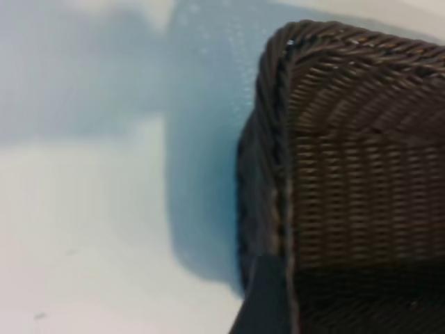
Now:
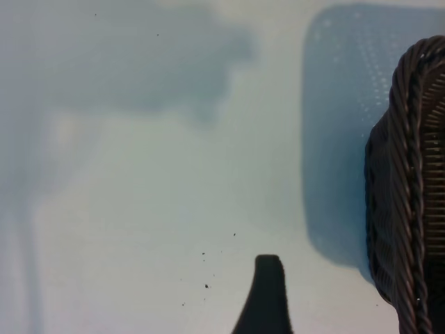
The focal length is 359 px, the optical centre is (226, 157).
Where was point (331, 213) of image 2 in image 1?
[202, 220]
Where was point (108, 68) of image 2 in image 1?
out of view
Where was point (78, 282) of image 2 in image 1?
out of view
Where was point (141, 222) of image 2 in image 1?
out of view
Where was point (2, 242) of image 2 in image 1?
out of view
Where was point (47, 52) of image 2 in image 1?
out of view
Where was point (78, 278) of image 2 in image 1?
out of view
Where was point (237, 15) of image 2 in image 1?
out of view
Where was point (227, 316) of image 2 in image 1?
out of view
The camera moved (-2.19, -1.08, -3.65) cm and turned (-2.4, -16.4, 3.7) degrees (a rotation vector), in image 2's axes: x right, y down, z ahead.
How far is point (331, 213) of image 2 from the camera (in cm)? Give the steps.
Same point in image 1: (202, 220)
Lens distortion: small
Corrected for the turn = (202, 220) rotated by (2.4, 16.4, -3.7) degrees = (310, 204)
Shift in x = 310 - 331 = -21 px
Pixels from centre = 310 - 226 = 84 px
Depth = (focal length * move right - pixels from centre * move ahead) / shift = (359 * (-2.19) - 84 * (-3.65)) / (-21) = (-786.21 - (-306.6)) / (-21) = -479.61 / (-21) = 22.8 cm
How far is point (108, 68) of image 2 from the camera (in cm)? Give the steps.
Same point in image 1: out of view, so can't triangulate
Estimated depth ~ 22.0 cm
